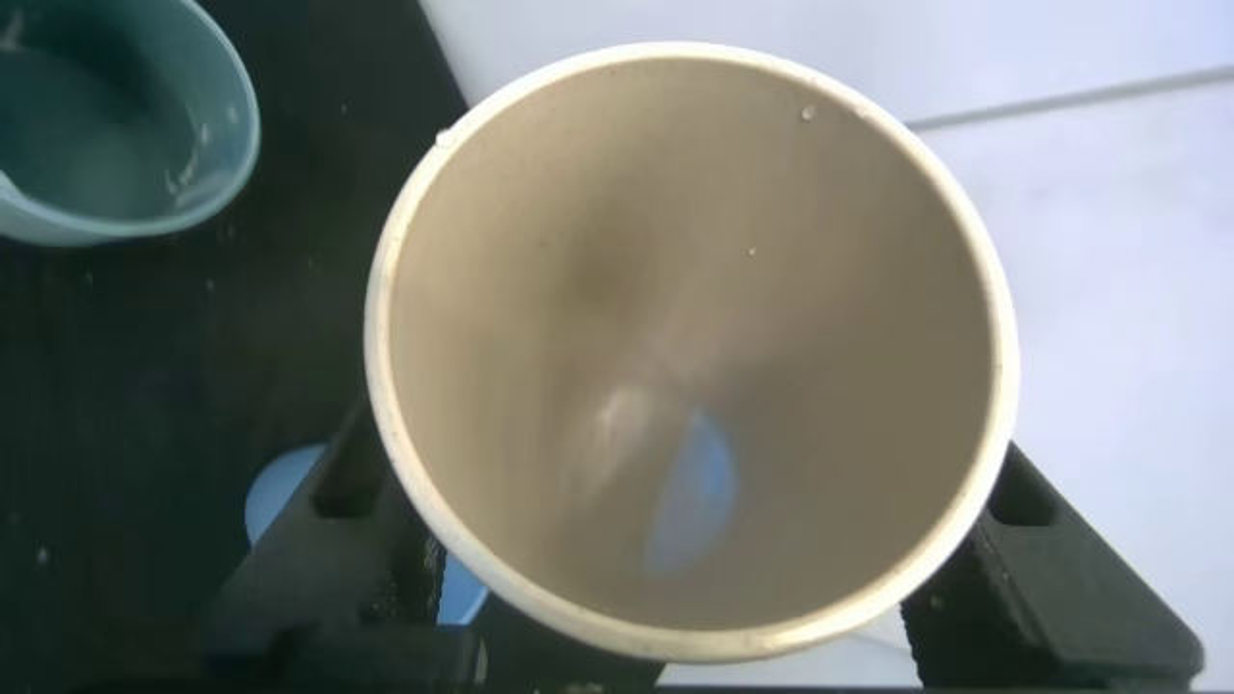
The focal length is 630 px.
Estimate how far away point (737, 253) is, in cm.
11.5
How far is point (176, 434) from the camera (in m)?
0.255
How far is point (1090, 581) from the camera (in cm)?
6.9
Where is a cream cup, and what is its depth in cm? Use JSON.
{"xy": [697, 330], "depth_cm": 13.1}
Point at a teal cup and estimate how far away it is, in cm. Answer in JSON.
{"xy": [116, 116], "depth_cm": 22.1}
